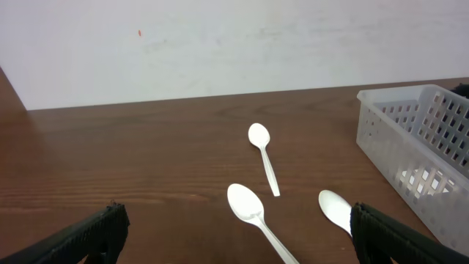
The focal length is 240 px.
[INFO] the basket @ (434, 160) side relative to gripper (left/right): Right
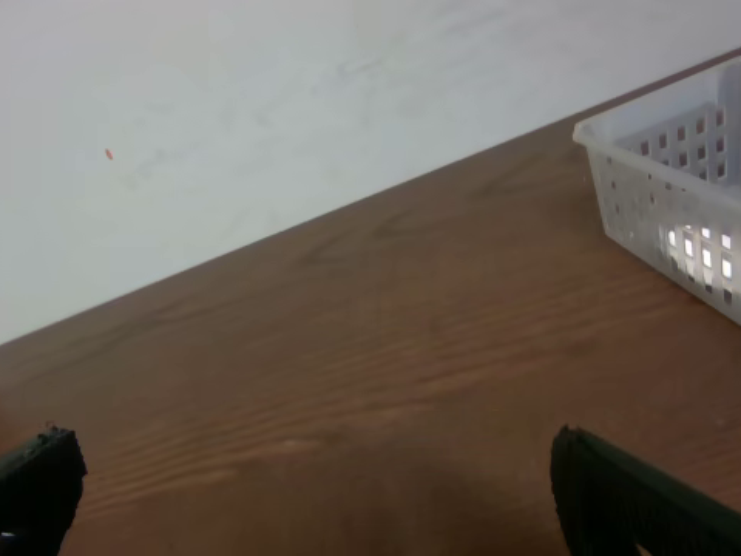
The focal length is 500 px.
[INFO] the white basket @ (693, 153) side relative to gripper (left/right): Right
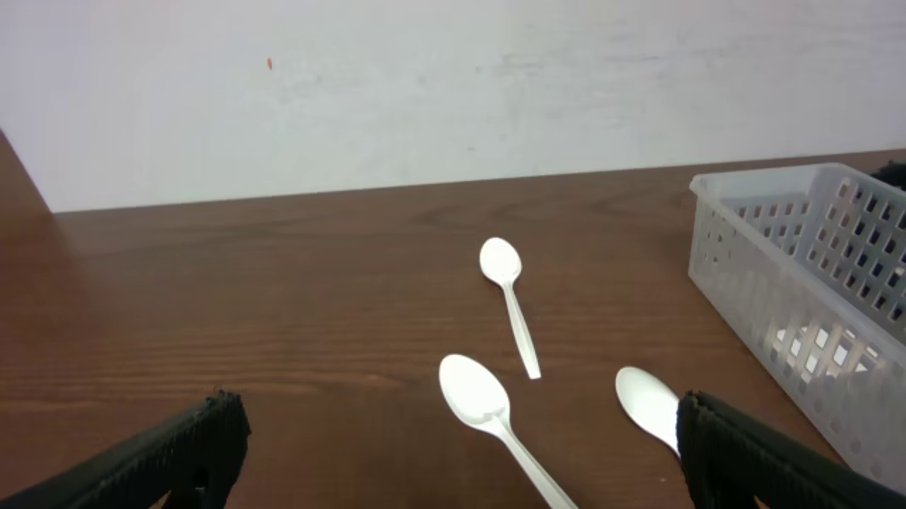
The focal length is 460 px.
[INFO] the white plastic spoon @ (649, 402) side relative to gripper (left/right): Right
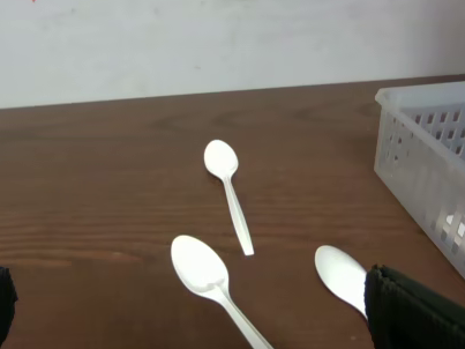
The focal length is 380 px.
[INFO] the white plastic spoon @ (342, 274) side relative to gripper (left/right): Right
